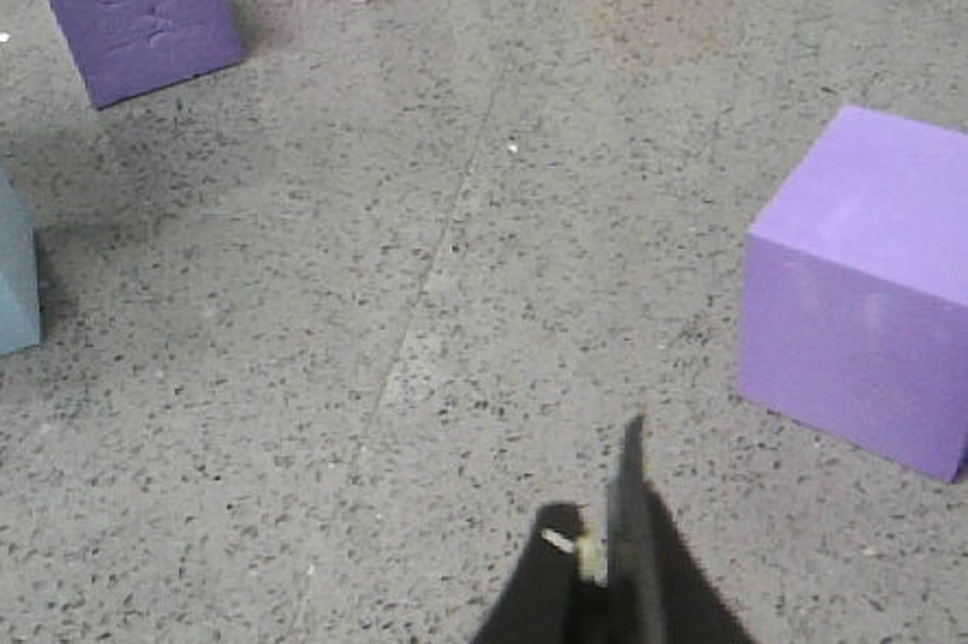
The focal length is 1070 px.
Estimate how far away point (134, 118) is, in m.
0.405
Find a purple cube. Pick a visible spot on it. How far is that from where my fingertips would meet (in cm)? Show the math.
Where the fingertips would meet: at (610, 582), depth ≈ 11.7 cm
Purple cube: at (899, 247), depth ≈ 24.4 cm
Forward = object depth − fingertip depth = 24.4 − 11.7 = 12.7 cm
Right of the fingertips ≈ 6.8 cm
Down from the fingertips ≈ -4.1 cm
Straight-line distance = √(forward² + right² + down²) = √(12.7² + 6.8² + (-4.1)²) = 15.0 cm
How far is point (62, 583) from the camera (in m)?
0.262
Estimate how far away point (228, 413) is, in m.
0.298
